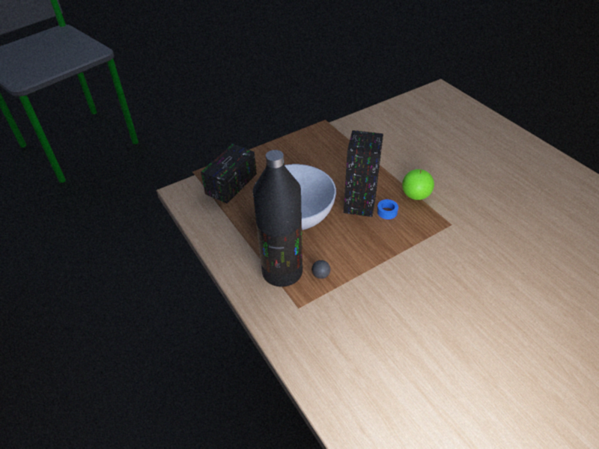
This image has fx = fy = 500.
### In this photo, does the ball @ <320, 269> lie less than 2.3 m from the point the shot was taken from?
yes

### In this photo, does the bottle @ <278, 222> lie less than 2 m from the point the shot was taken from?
yes

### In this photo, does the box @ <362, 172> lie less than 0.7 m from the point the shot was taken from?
no

